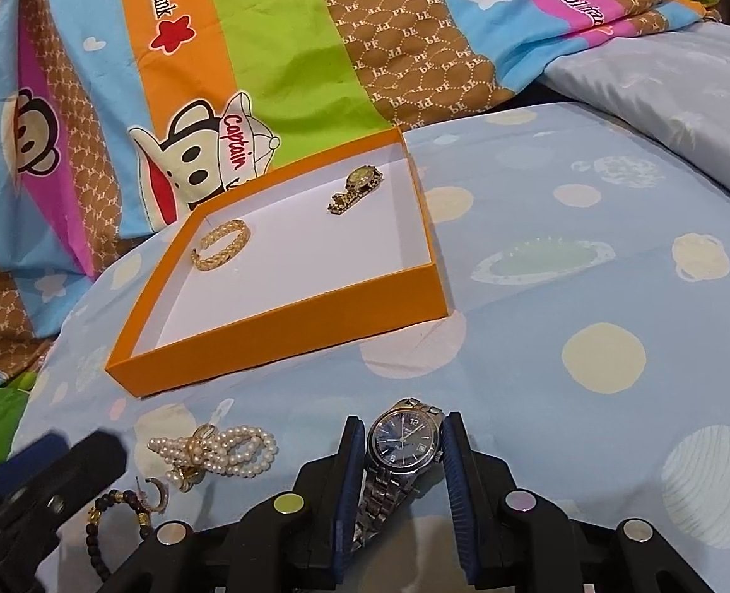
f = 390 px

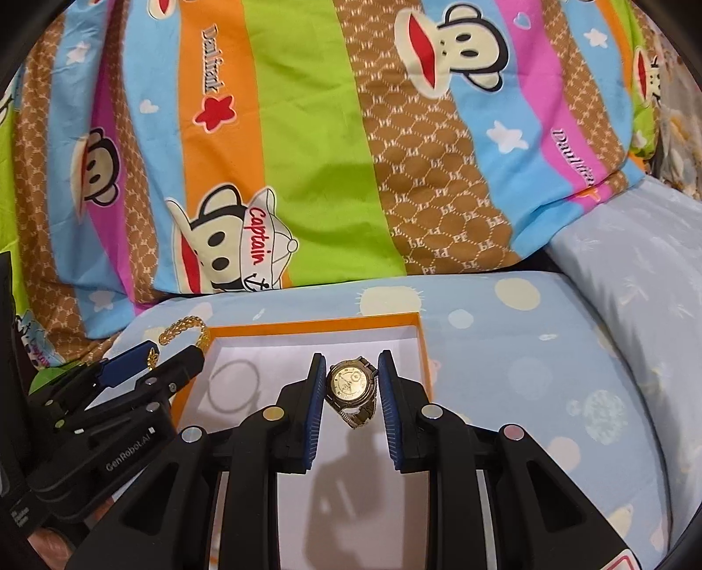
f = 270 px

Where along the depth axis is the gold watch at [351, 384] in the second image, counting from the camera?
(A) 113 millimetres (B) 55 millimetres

(A)

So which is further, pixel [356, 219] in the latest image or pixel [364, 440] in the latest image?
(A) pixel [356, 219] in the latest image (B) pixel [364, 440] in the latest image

(A)

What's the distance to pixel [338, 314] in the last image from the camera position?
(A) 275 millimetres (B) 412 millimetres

(A)

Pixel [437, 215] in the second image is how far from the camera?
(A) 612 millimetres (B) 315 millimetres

(B)

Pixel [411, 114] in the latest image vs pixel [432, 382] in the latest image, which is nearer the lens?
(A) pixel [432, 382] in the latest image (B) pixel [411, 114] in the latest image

(A)

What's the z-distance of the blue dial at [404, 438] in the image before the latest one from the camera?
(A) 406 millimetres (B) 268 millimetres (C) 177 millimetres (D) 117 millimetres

(D)

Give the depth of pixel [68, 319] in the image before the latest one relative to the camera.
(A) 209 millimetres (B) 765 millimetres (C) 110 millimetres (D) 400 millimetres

(D)

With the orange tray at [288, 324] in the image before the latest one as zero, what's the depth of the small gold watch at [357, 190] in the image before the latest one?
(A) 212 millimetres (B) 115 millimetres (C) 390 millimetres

(B)

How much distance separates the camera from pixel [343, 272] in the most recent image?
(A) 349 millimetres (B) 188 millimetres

(A)

